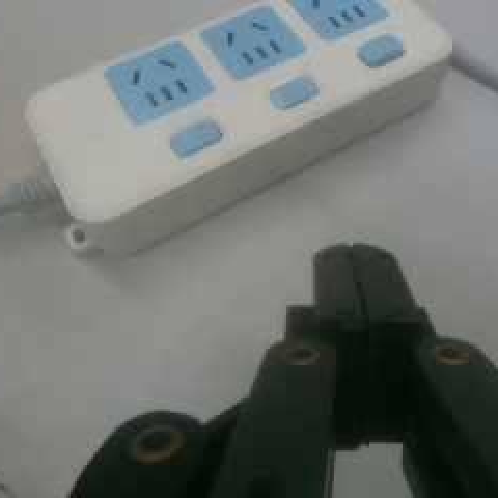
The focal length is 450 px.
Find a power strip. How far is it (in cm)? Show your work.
Pixel: (189, 121)
Endpoints: (56, 184), (438, 27)
Size in the image = √((438 − 56)² + (184 − 27)²) = 413 px
Actual size ≈ 16.5 cm
Depth = focal length × actual size ÷ size in the image = 450 × 16.5 ÷ 413 = 18.0 cm
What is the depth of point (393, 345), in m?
0.080
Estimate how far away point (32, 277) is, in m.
0.173
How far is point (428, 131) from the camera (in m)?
0.205
